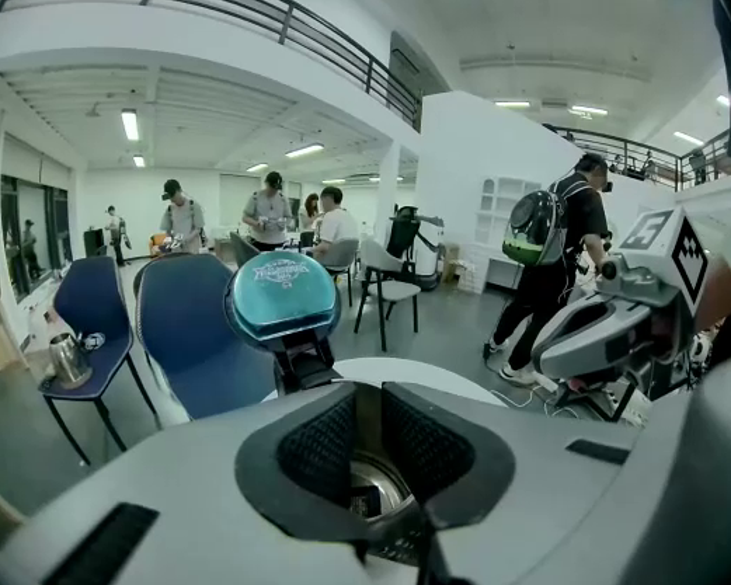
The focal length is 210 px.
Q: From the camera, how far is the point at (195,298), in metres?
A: 0.685 m.
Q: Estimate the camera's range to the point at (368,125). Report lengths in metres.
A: 2.805 m.
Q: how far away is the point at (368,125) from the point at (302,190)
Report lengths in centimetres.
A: 378.3 cm.
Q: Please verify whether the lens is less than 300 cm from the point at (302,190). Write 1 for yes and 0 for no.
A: 0
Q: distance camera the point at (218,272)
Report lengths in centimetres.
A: 77.1 cm.
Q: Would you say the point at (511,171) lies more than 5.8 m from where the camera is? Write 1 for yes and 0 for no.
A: 0
